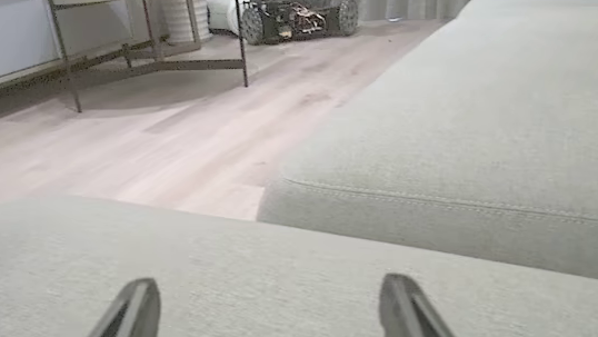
How long would a straight line from the spot at pixel [197, 106] to the spot at pixel [335, 276] be, in m?
1.96 metres
So how far away from us is the spot at pixel [126, 28] in this picture, in m?
2.94 metres
how about the spot at pixel [251, 108], is it farther than 4 metres from the camera
Write 1 for yes and 0 for no.
0
Report the depth value at the spot at pixel [197, 106]. (in m)
2.24 metres
What's the camera's distance to the spot at pixel [444, 207], in m?
0.55 metres
